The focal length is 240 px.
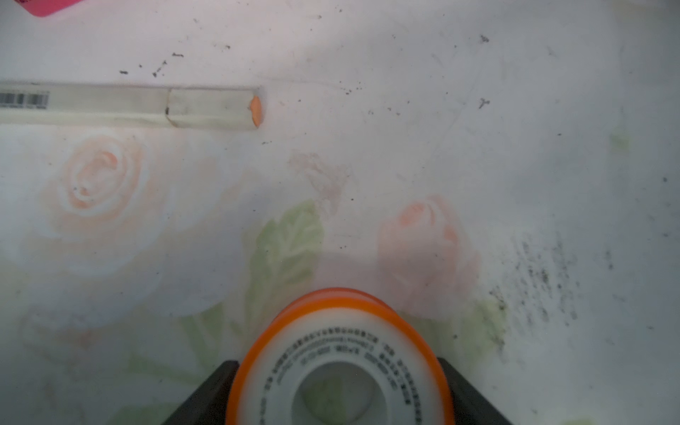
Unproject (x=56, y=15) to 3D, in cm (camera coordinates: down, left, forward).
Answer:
(-9.4, 13.0, 11.3)

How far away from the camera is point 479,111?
0.109m

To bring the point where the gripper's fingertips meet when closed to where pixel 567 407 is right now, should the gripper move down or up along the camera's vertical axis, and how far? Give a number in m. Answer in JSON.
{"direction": "down", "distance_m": 0.017}

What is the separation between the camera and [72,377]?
9.6cm

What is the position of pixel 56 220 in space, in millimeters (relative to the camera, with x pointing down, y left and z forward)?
(-3, 119, 103)

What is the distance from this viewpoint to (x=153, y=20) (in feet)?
0.371

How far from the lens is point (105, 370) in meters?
0.096

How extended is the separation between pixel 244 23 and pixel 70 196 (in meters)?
0.107

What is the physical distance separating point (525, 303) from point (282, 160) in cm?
11.9

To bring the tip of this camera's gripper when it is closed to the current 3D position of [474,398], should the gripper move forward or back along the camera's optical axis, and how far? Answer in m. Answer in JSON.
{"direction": "back", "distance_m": 0.025}

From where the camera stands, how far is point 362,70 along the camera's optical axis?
11.2cm

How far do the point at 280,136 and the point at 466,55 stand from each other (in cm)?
9.5

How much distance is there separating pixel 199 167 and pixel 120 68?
0.194 feet

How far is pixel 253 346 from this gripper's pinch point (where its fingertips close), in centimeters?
3.2

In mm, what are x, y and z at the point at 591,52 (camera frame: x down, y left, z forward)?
(-77, -122, 112)

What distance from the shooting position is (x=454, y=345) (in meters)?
0.098

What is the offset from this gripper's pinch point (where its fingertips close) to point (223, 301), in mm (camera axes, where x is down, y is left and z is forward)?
(-21, 46, 4)

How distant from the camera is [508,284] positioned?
10.1 cm

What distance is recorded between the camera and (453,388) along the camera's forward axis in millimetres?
75

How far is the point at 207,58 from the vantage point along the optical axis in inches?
4.38

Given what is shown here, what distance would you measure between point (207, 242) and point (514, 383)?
0.138 meters

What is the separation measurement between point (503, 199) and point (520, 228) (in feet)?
0.044
